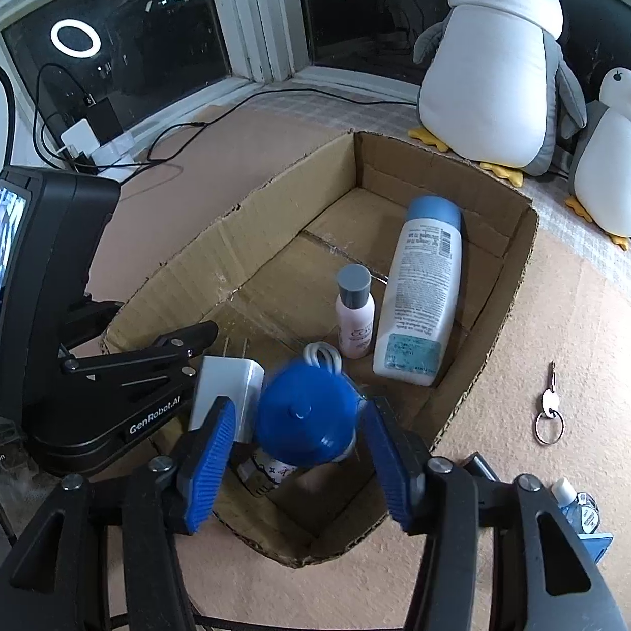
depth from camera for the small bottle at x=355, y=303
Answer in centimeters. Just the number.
14
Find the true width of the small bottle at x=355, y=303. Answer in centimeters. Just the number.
2
